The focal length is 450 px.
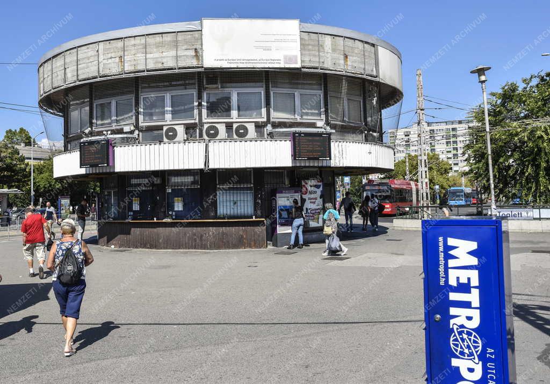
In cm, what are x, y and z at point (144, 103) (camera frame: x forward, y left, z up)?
(1678, 491, 330)

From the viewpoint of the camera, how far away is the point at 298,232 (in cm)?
1594

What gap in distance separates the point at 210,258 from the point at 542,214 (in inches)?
640

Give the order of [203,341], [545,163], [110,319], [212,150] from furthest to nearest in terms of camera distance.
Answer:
[545,163] > [212,150] > [110,319] > [203,341]

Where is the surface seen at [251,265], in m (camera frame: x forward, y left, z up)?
(12.46, 0.65, -2.05)

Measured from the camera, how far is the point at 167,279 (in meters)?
10.6

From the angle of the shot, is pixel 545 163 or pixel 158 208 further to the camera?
pixel 545 163

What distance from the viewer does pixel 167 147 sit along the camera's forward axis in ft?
51.3

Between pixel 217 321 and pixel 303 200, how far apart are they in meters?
10.7

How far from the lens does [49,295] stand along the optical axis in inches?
357

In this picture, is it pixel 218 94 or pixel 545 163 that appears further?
pixel 545 163

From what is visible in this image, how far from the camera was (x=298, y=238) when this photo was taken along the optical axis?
1653 cm

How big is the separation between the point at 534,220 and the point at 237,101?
49.9 feet

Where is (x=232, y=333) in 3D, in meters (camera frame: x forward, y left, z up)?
(6.14, 0.58, -1.94)

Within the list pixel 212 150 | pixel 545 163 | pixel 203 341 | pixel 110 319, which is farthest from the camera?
pixel 545 163

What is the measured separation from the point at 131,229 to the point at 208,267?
19.6 feet

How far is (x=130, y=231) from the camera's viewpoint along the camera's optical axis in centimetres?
1702

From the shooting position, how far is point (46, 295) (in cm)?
906

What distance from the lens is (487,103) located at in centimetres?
3181

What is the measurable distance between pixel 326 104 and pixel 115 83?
8126 millimetres

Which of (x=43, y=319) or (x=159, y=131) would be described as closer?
(x=43, y=319)

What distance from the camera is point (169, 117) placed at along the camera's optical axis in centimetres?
1655

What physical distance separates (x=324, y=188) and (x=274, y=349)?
13.2 m
